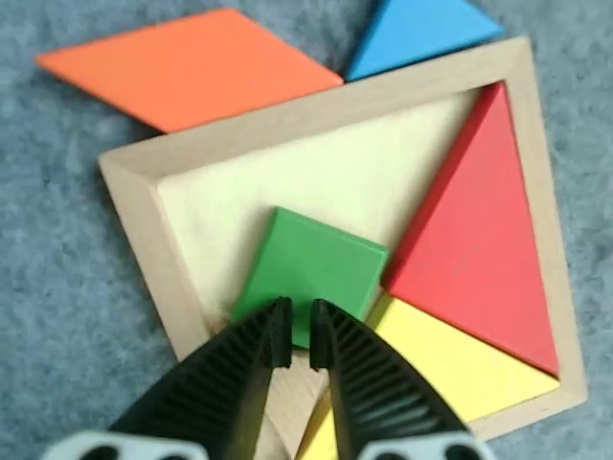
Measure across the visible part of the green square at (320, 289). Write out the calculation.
Physical span ≈ 3.7 cm
Endpoints: (252, 263), (370, 308)
Span in the image = √((370 − 252)² + (308 − 263)²) = 126 px
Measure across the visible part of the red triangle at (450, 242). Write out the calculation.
Physical span ≈ 4.2 cm
Endpoints: (396, 253), (531, 228)
Span in the image = √((531 − 396)² + (253 − 228)²) = 137 px
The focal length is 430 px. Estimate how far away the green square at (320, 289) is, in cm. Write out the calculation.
Depth = focal length × physical span / span in the image = 430 × 3.7 / 126 = 12.6 cm
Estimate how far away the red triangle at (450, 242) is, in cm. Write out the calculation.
Depth = focal length × physical span / span in the image = 430 × 4.2 / 137 = 13.2 cm
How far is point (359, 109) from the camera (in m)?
0.117
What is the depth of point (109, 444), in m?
0.071
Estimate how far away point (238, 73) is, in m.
0.109
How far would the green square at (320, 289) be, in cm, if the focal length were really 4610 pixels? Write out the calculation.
Depth = focal length × physical span / span in the image = 4610 × 3.7 / 126 = 135.4 cm
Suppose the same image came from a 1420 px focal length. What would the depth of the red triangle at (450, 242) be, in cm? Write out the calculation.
Depth = focal length × physical span / span in the image = 1420 × 4.2 / 137 = 43.5 cm
